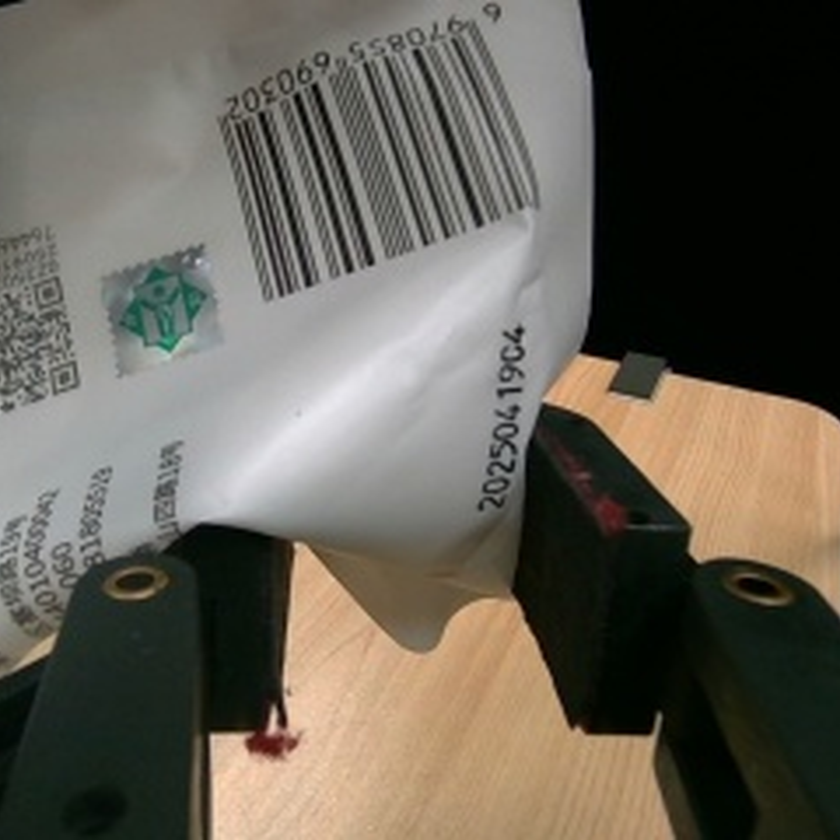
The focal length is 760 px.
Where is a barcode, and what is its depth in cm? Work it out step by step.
Position in the image: (379, 162)
Endpoints: (244, 208), (510, 112)
Apparent span = √((510 − 244)² + (208 − 112)²) = 283 px
Physical span ≈ 2.9 cm
Depth = focal length × physical span / apparent span = 760 × 2.9 / 283 = 7.8 cm
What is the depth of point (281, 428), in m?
0.074
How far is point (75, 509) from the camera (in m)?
0.078
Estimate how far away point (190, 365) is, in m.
0.078
